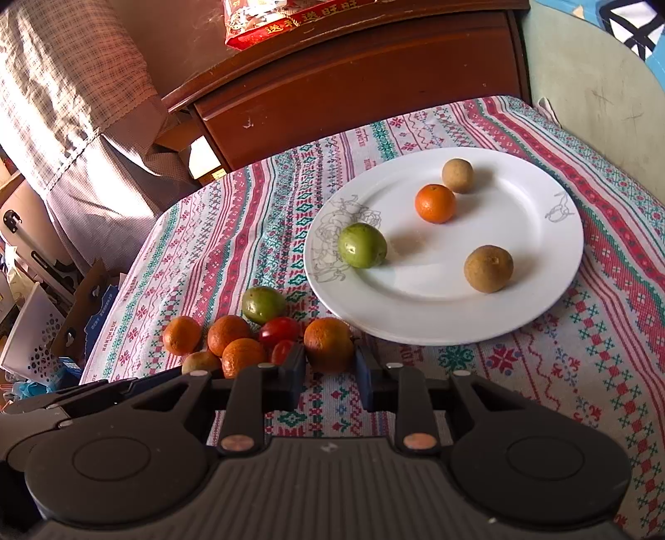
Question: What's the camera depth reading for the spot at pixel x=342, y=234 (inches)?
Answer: 8.1 inches

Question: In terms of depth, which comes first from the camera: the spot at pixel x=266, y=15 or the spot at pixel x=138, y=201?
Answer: the spot at pixel x=266, y=15

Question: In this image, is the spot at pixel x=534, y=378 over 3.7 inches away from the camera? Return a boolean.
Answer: true

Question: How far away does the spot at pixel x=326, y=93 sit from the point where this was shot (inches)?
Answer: 13.3 inches

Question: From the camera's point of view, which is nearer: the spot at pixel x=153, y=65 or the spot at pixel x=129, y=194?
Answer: the spot at pixel x=129, y=194

